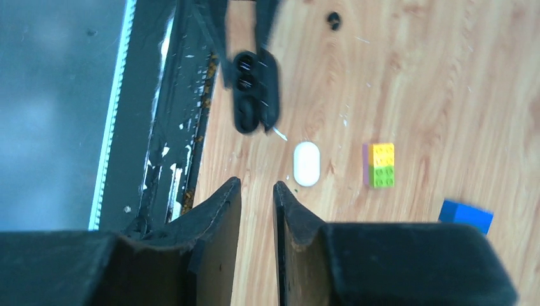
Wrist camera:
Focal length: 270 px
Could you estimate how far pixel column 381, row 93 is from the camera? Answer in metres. About 0.434 m from the camera.
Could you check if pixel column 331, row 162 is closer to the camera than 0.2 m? nope
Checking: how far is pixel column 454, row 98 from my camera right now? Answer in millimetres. Its depth is about 445 mm.
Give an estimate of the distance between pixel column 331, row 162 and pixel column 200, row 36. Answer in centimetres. approx 27.7 cm
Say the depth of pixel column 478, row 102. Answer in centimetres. That's 44.9 cm.
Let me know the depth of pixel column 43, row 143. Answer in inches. Somewhere near 15.5 in.
